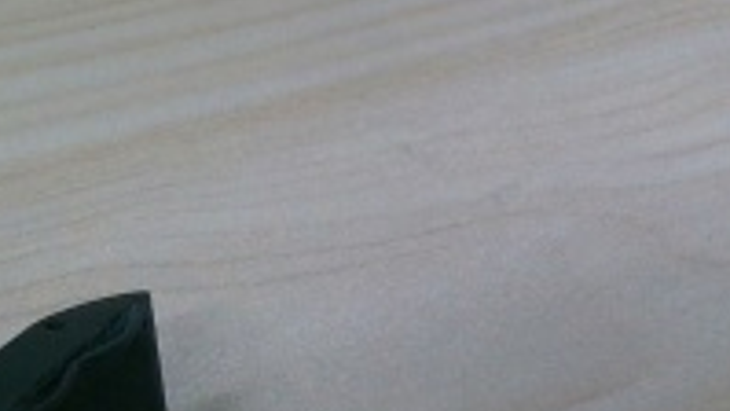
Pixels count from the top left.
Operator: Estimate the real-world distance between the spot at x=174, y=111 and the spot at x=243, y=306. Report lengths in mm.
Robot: 37
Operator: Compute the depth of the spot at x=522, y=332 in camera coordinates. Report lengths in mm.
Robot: 103
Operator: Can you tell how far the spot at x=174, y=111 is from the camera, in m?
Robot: 0.13
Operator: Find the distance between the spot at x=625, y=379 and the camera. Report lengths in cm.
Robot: 10
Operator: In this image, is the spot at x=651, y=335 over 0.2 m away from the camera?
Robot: Nope
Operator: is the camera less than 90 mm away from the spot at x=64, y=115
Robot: Nope
